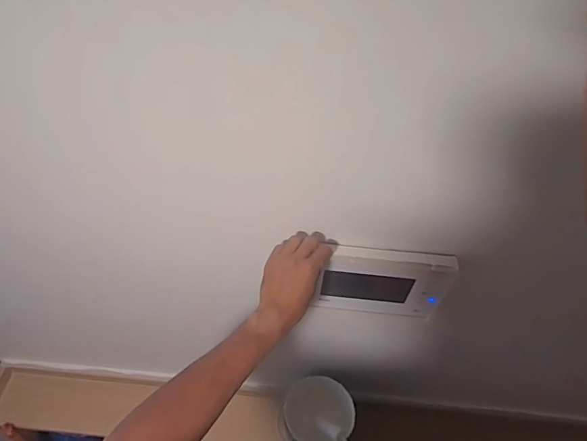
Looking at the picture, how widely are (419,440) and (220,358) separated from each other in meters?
1.577

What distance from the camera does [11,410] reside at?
3.873ft

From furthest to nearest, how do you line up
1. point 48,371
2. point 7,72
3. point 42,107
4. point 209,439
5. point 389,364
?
point 209,439 → point 48,371 → point 389,364 → point 42,107 → point 7,72

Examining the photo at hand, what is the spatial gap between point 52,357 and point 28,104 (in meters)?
0.720

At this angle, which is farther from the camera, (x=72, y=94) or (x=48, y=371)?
(x=48, y=371)

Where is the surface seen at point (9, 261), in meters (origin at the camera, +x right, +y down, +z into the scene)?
(-0.708, 0.102, 1.065)

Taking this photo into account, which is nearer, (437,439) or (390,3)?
(390,3)

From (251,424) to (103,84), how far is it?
1171 millimetres

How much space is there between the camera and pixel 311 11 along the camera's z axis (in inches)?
43.04

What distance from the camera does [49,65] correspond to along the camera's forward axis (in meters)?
0.933

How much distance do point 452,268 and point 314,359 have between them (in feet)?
1.639

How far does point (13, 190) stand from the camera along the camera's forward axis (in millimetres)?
1014

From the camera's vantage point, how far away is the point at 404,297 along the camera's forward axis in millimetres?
743

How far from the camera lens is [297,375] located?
1.061 meters

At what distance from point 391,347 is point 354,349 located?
102 mm

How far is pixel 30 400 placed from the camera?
121.0cm

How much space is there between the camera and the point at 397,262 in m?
0.668

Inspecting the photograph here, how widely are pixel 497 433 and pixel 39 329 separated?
1605 millimetres

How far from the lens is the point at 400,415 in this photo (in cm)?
182.6

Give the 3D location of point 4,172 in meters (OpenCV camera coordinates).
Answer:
(-0.656, -0.110, 0.971)

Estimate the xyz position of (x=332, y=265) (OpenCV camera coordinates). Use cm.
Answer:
(6.2, 7.1, 67.9)

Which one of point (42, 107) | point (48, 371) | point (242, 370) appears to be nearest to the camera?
point (242, 370)

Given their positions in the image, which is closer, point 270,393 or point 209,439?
point 270,393
